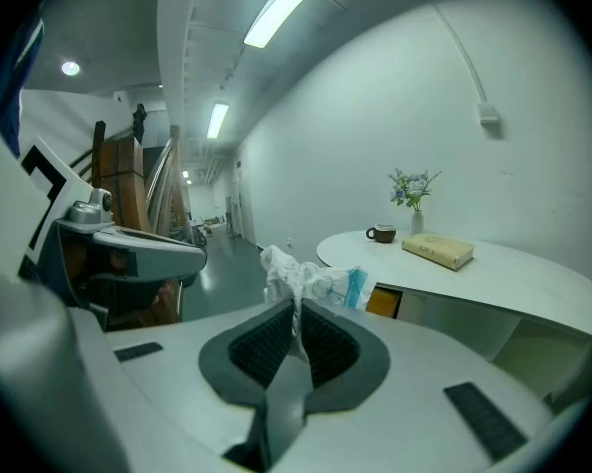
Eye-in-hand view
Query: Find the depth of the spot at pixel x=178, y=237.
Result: Approx. 160.0 cm.
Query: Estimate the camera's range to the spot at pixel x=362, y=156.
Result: Approx. 86.6 cm.
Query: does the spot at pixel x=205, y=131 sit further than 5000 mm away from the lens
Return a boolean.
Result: False
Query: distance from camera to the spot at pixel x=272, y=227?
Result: Approx. 221.7 cm.
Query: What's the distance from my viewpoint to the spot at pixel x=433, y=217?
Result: Approx. 61.6 cm.
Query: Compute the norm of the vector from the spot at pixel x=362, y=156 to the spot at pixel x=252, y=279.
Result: Approx. 178.0 cm.
